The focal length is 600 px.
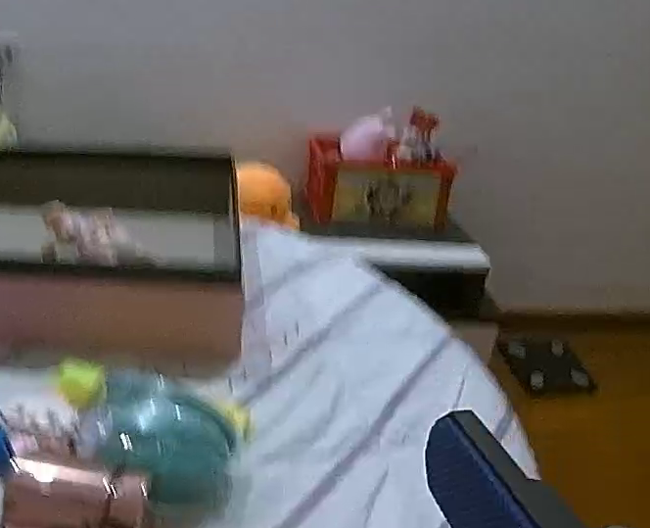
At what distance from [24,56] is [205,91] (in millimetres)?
457

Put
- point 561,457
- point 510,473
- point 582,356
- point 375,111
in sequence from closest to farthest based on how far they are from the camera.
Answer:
point 510,473 → point 561,457 → point 375,111 → point 582,356

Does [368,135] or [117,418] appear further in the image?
[368,135]

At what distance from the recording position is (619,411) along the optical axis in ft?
5.023

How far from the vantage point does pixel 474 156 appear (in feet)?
5.258

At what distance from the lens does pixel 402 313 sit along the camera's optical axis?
1.363 ft

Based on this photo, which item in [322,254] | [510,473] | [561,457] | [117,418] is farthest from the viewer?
[561,457]

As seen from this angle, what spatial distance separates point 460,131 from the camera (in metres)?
1.567

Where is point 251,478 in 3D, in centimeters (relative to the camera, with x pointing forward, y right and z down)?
(25.9, -3.0, 9.6)

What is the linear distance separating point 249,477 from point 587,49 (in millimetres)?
1659

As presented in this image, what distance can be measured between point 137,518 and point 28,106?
1403 millimetres

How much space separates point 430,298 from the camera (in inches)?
52.18

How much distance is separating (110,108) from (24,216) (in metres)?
0.989

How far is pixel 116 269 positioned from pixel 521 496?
0.270m

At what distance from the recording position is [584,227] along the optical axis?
1765 mm

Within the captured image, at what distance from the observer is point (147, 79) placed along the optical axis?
1.364 m

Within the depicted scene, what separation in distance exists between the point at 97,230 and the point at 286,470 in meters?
0.216

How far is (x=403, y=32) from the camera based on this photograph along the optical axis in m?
1.431

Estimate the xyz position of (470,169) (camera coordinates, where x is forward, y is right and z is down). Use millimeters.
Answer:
(1616, 406, -249)

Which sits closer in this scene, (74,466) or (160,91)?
(74,466)

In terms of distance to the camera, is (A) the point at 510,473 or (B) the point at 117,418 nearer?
(A) the point at 510,473

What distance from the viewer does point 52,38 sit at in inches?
50.11

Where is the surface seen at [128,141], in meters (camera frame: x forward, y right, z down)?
(1.417, -0.479, -0.305)
